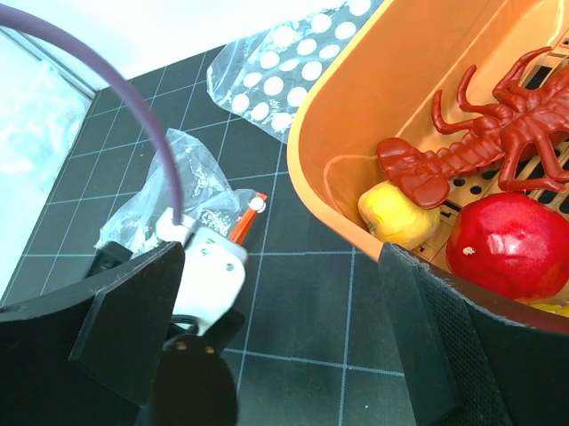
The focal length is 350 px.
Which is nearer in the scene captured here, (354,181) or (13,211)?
(354,181)

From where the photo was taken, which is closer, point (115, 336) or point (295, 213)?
point (115, 336)

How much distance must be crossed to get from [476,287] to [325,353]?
0.254m

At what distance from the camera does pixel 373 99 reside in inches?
10.76

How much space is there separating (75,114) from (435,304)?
33.58 inches

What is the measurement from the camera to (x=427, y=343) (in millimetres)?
103

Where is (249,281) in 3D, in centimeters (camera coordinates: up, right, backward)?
(-7.9, -4.2, -39.8)

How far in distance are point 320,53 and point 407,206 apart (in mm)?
321

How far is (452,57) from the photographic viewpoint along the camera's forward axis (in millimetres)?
312

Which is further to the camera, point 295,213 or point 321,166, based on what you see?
point 295,213

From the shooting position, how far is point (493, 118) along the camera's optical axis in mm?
280

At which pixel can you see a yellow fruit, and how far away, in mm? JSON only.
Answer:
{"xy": [399, 217], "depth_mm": 263}

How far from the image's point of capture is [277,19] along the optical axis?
1.770 feet

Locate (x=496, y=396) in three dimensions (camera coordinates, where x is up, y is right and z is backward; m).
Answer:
(-0.037, 0.043, -0.070)

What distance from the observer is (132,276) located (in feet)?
0.340

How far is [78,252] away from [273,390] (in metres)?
0.421

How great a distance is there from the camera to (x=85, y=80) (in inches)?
31.29

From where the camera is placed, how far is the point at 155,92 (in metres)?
0.681

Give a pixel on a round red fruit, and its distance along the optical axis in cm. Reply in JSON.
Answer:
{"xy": [511, 244], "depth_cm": 20.8}
